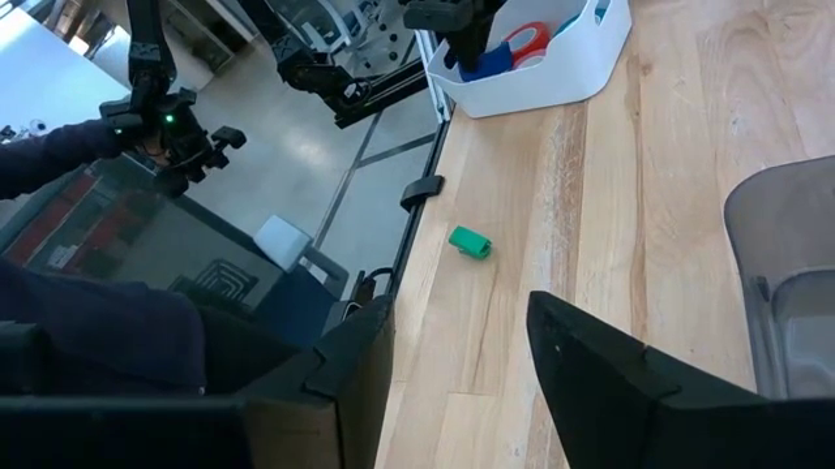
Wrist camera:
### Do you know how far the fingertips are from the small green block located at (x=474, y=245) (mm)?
272 millimeters

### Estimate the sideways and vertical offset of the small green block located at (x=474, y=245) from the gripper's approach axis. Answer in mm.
right 38 millimeters, down 84 millimeters

